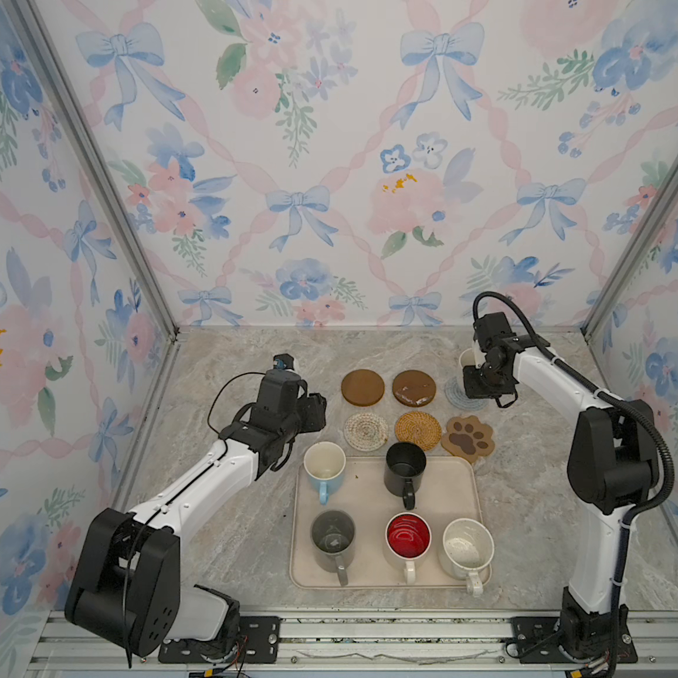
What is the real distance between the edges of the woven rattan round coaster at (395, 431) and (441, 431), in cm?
10.9
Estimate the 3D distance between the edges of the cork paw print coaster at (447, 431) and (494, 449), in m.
0.112
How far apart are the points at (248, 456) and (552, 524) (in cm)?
65.1
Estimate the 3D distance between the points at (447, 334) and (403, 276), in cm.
21.3
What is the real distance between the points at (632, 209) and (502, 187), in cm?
31.0
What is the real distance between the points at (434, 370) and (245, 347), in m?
0.511
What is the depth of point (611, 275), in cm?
112.2
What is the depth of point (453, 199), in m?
0.979
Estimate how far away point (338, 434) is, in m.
1.017
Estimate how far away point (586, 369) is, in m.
1.147
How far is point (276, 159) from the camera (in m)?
0.908
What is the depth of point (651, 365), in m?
1.020
